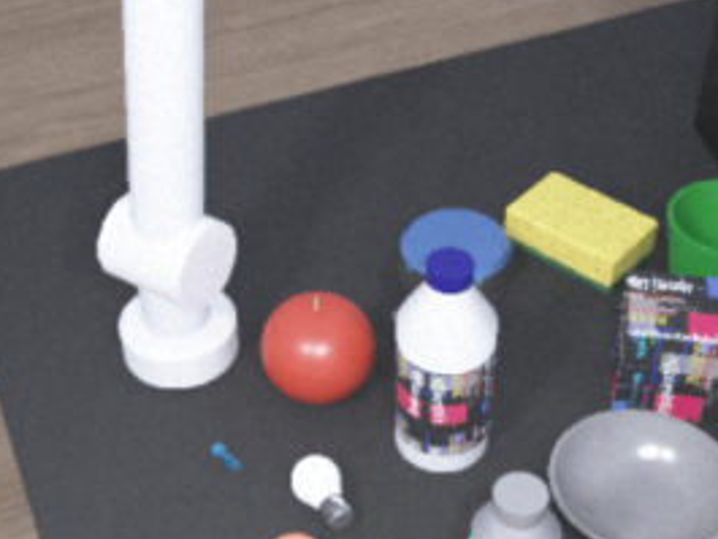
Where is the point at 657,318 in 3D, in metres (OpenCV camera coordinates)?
(0.197, 0.032, 0.857)

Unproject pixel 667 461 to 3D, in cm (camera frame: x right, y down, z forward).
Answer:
(20.3, 12.7, 85.2)

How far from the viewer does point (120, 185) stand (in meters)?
1.10

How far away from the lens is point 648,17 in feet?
4.25

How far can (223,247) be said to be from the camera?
87.7 centimetres

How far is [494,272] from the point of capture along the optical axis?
0.96 m

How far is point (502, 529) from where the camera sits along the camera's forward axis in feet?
2.32

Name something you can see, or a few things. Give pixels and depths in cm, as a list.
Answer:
- bowl (646,483): 84.6 cm
- sponge (581,231): 99.4 cm

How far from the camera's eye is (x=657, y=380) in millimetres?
871

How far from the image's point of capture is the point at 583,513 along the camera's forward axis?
32.44 inches

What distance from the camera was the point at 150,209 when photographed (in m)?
0.84

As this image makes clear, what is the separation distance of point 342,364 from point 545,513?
0.670 feet
